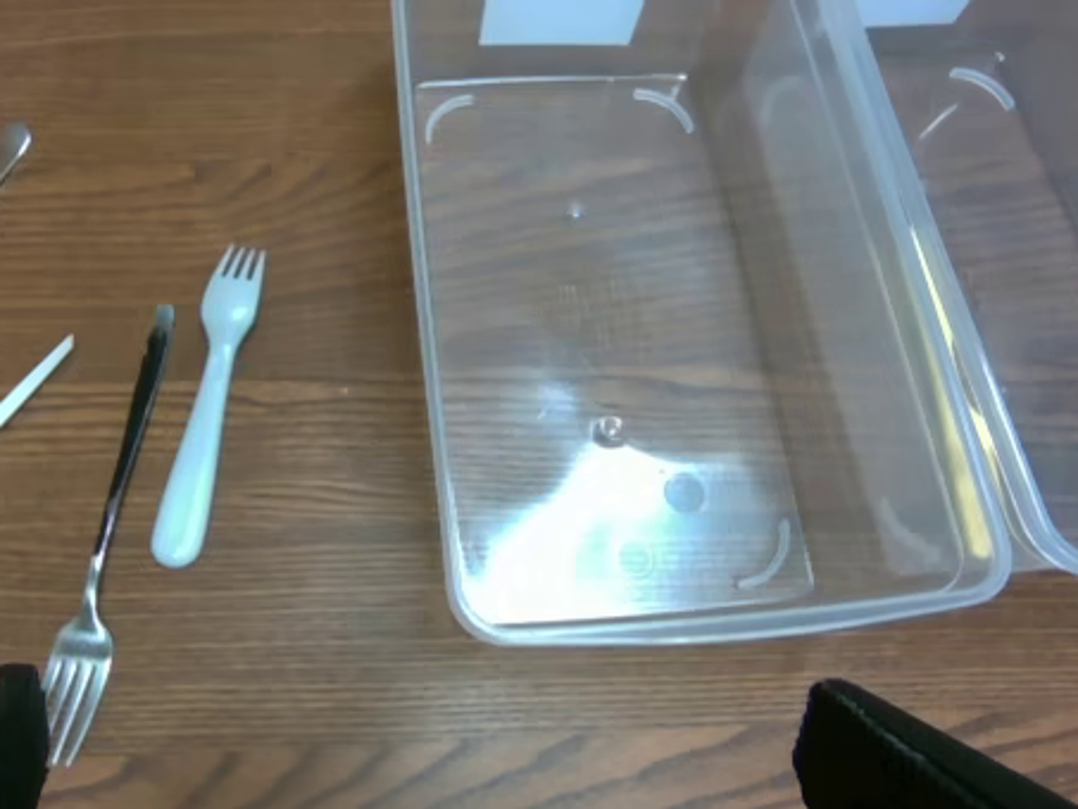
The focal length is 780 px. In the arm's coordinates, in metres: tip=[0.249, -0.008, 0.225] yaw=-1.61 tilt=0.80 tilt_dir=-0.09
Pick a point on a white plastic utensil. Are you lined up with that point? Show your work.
White plastic utensil: at (229, 300)
Where the gripper would land if lowered vertically: (391, 706)
Gap right in the image ~ -0.080 m
Gap up in the image ~ 0.178 m
Image right, in the arm's axes = (cos(yaw), sin(yaw)) = (cos(-1.61), sin(-1.61)) = (-0.039, -0.999)
Image up, in the arm's axes = (-sin(yaw), cos(yaw)) = (0.999, -0.039)
Move = gap right * image right + gap up * image up = -0.080 * (-0.039, -0.999) + 0.178 * (0.999, -0.039) = (0.181, 0.073) m
Goal = tip + move = (0.249, -0.008) + (0.181, 0.073) = (0.430, 0.065) m
Length of the move = sqrt(0.181**2 + 0.073**2) = 0.195 m
Lined up (within 0.02 m)? 0.195 >= 0.02, so no
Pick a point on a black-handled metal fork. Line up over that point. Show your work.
Black-handled metal fork: at (82, 643)
Where the gripper would land if lowered vertically: (391, 706)
Gap right in the image ~ -0.127 m
Gap up in the image ~ 0.022 m
Image right, in the arm's axes = (cos(yaw), sin(yaw)) = (cos(-1.61), sin(-1.61)) = (-0.039, -0.999)
Image up, in the arm's axes = (-sin(yaw), cos(yaw)) = (0.999, -0.039)
Move = gap right * image right + gap up * image up = -0.127 * (-0.039, -0.999) + 0.022 * (0.999, -0.039) = (0.027, 0.126) m
Goal = tip + move = (0.249, -0.008) + (0.027, 0.126) = (0.276, 0.118) m
Length of the move = sqrt(0.027**2 + 0.126**2) = 0.129 m
Lined up already (within 0.02 m)? 0.129 >= 0.02, so no
